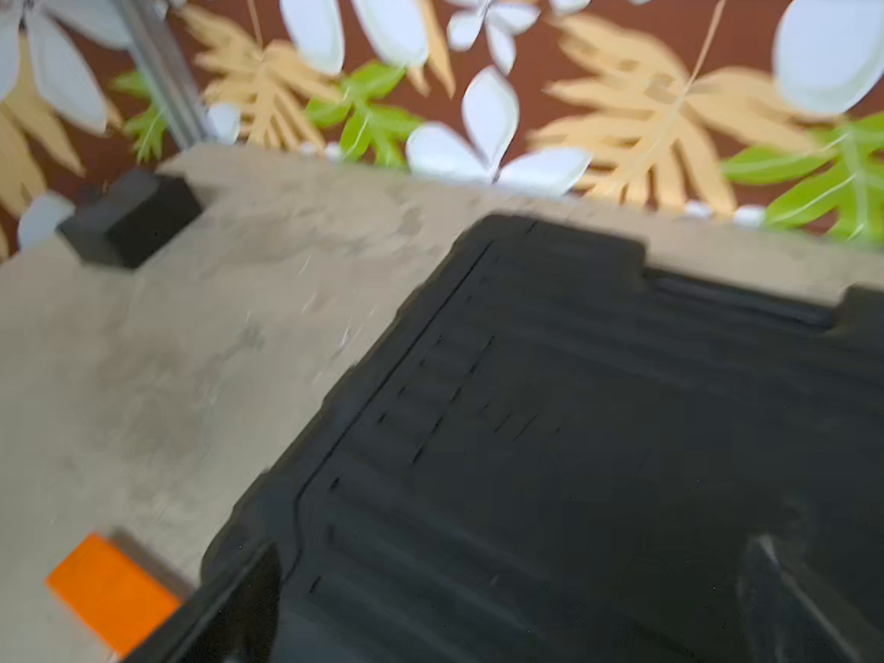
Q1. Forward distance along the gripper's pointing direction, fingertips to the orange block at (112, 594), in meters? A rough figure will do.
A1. 0.11

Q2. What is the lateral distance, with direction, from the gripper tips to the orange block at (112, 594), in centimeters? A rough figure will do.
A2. 21 left

